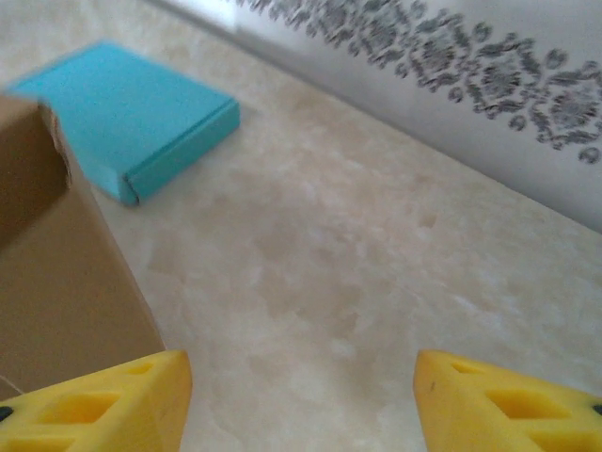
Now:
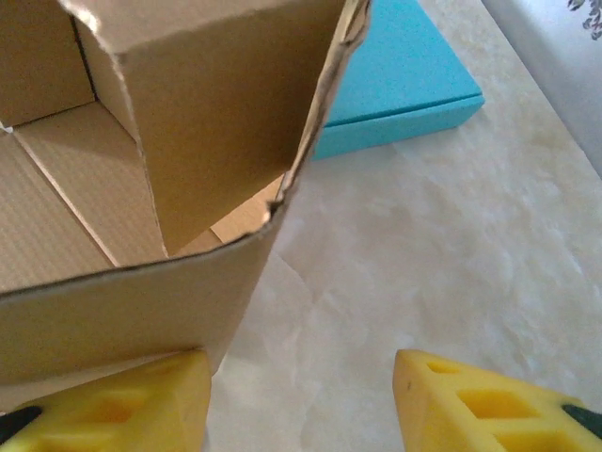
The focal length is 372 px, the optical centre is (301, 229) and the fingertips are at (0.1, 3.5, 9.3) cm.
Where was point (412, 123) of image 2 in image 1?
[198, 140]
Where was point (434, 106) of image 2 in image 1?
[203, 122]
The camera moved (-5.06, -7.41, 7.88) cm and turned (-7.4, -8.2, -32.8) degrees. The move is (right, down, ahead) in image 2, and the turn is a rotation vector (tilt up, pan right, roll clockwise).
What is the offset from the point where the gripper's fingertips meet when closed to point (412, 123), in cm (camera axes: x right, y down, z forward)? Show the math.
Match in image 1: (198, 140)
Lens distortion: small
Without the rotation = (198, 140) rotated by (7.4, 8.2, 32.8) degrees = (327, 63)
Shift in x = 327 - 412 = -85 px
Pixels from centre = 327 - 301 = 26 px
Depth = (focal length * move right - pixels from centre * move ahead) / shift = (372 * (-5.06) - 26 * 7.88) / (-85) = (-1882.32 - 204.88) / (-85) = -2087.2 / (-85) = 24.6 cm
Right of the camera = (x - centre x) * depth / focal length = (412 - 301) * 24.6 / 372 = 7.3 cm
Down from the camera = (y - centre y) * depth / focal length = (123 - 229) * 24.6 / 372 = -7.0 cm
From the fingertips = (right, down, depth) - fingertips = (7.3, -7.0, 24.6) - (0.1, 3.5, 9.3) = (7.2, -10.5, 15.3) cm
Would the fingertips close on that exact spot? no
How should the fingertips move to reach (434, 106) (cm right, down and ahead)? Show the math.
Match in image 1: (203, 122)
Lens distortion: small
Without the rotation = (203, 122) rotated by (7.4, 8.2, 32.8) degrees = (341, 49)
Shift in x = 341 - 434 = -93 px
Pixels from centre = 341 - 301 = 40 px
Depth = (focal length * move right - pixels from centre * move ahead) / shift = (372 * (-5.06) - 40 * 7.88) / (-93) = (-1882.32 - 315.2) / (-93) = -2197.52 / (-93) = 23.6 cm
Right of the camera = (x - centre x) * depth / focal length = (434 - 301) * 23.6 / 372 = 8.4 cm
Down from the camera = (y - centre y) * depth / focal length = (106 - 229) * 23.6 / 372 = -7.8 cm
From the fingertips = (right, down, depth) - fingertips = (8.4, -7.8, 23.6) - (0.1, 3.5, 9.3) = (8.3, -11.3, 14.3) cm
Would the fingertips close on that exact spot? no
